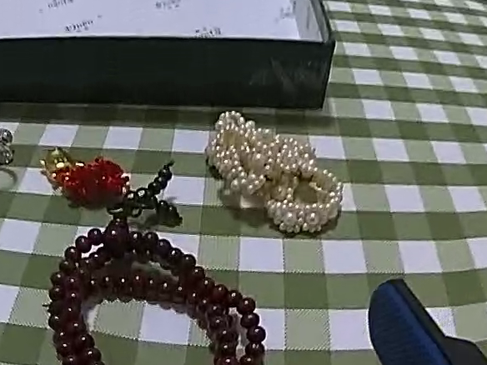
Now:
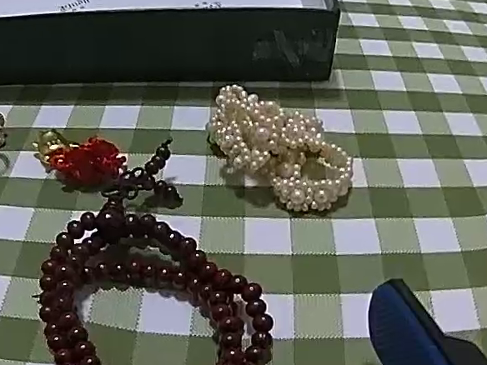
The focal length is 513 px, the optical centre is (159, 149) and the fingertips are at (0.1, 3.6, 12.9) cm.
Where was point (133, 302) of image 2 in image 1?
[135, 313]
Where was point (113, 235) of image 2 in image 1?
[118, 250]
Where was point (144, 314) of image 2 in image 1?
[146, 324]
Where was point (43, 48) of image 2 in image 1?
[49, 68]
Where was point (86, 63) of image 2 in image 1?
[90, 84]
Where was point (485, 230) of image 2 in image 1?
[466, 253]
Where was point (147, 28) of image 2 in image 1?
[149, 54]
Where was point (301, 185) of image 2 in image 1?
[293, 208]
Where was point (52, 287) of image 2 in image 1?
[61, 298]
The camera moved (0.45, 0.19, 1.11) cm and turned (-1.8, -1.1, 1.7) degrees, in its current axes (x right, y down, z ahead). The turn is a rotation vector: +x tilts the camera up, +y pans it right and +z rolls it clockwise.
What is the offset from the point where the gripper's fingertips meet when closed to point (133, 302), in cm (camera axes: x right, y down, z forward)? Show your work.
Same point in image 1: (135, 313)
Lens distortion: small
Without the rotation = (135, 313) rotated by (1.8, 1.1, -1.7) degrees = (150, 296)
Shift in x = 150 − 133 = 17 px
Pixels from centre = 150 − 159 = -9 px
Depth = (focal length × move right − pixels from centre × move ahead) ÷ shift = (513 × 0.45 − (-9) × 1.11) ÷ 17 = (230.85 − (-9.99)) ÷ 17 = 240.84 ÷ 17 = 14.2 cm
Right of the camera ≈ -0.8 cm
Down from the camera ≈ 4.4 cm
From the fingertips = (right, down, depth) − fingertips = (-0.8, 4.4, 14.2) − (0.1, 3.6, 12.9) = (-0.9, 0.8, 1.3) cm
Between the fingers? maybe
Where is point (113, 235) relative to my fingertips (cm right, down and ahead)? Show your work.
Same point in image 1: (118, 250)
Lens distortion: small
Without the rotation = (118, 250) rotated by (1.8, 1.1, -1.7) degrees = (131, 234)
Shift in x = 131 − 113 = 18 px
Pixels from centre = 131 − 159 = -28 px
Depth = (focal length × move right − pixels from centre × move ahead) ÷ shift = (513 × 0.45 − (-28) × 1.11) ÷ 18 = (230.85 − (-31.08)) ÷ 18 = 261.93 ÷ 18 = 14.6 cm
Right of the camera = (x − centre x) × depth ÷ focal length = (113 − 159) × 14.6 ÷ 513 = -1.3 cm
Down from the camera = (y − centre y) × depth ÷ focal length = (235 − 149) × 14.6 ÷ 513 = 2.4 cm
From the fingertips = (right, down, depth) − fingertips = (-1.3, 2.4, 14.6) − (0.1, 3.6, 12.9) = (-1.4, -1.2, 1.7) cm
Between the fingers? no
